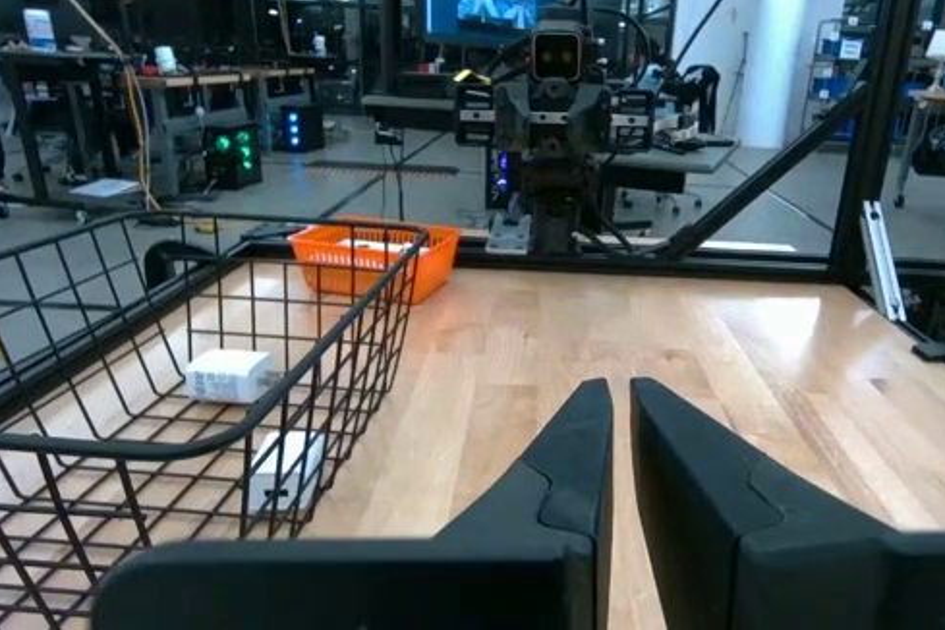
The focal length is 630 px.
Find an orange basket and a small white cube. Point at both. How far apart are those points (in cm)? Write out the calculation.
Orange basket: at (348, 269), depth ≈ 56.2 cm
Small white cube: at (302, 445), depth ≈ 34.9 cm
Difference in the image plane ≈ 11.4 cm
Depth difference = 56.2 − 34.9 = 21.3 cm
Distance = √(difference in the image plane² + depth difference²) = √(11.4² + 21.3²) = 24.2 cm
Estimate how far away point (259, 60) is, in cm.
432.8
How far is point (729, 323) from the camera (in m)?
0.617
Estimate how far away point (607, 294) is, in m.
0.675
